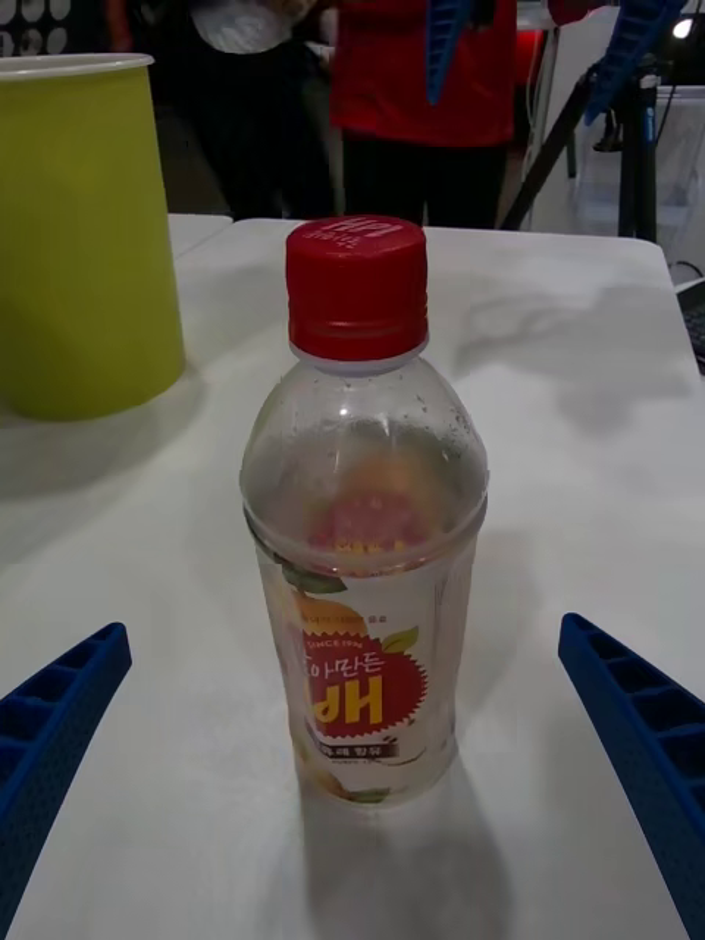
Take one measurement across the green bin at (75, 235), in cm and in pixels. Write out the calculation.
Actual size ≈ 26.4 cm
Opposite edges: (92, 55), (92, 417)
Size in the image = 417 − 55 = 362 px
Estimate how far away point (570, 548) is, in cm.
32.9
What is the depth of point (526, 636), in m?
0.284
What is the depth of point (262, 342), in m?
0.546
